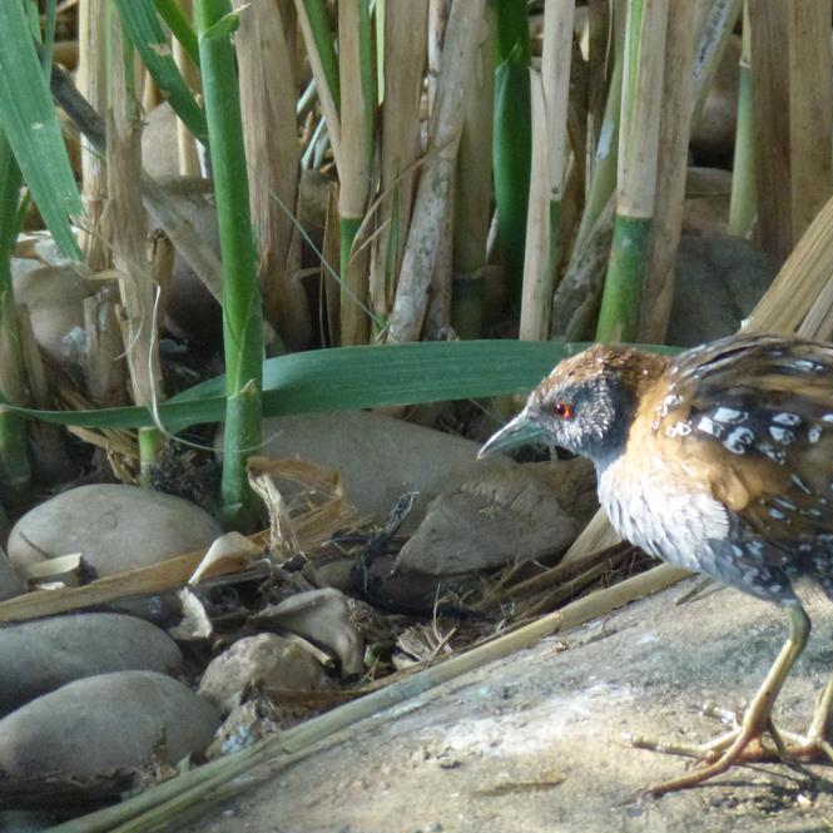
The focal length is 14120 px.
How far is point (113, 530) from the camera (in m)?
3.598
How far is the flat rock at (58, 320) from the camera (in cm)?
376.0
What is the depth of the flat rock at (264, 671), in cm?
353.0
